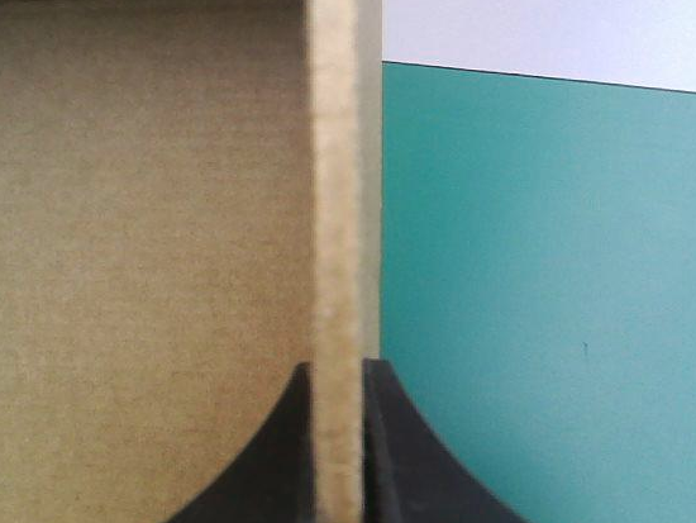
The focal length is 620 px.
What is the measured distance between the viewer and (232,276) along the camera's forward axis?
167 millimetres

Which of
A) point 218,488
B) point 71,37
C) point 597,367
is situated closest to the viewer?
point 218,488

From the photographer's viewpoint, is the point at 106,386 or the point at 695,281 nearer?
the point at 106,386

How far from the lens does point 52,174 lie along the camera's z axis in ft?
0.537

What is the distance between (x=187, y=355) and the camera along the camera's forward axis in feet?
0.558

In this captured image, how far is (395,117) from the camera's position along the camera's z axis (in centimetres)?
54.5

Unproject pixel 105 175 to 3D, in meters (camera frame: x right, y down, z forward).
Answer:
(-0.064, -0.023, 0.163)

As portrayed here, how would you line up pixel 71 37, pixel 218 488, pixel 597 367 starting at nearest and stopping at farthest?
1. pixel 218 488
2. pixel 71 37
3. pixel 597 367

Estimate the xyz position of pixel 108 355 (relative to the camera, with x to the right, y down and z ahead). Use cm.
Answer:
(-6.5, 2.5, 17.0)

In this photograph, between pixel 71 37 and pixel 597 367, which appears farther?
pixel 597 367

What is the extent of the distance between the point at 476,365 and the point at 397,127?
220mm

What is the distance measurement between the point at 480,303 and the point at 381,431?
1.217 ft

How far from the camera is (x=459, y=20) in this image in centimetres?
54.9

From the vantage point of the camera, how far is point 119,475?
0.175 m

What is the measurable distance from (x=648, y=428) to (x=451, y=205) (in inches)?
8.09

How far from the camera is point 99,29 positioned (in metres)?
0.158

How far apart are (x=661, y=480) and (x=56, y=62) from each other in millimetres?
379

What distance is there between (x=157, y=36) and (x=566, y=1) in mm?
462

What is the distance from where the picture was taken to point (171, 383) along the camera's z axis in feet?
0.562

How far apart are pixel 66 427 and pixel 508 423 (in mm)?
305

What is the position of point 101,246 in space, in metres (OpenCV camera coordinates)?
(-0.066, -0.004, 0.166)

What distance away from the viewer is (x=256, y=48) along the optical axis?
0.518 ft
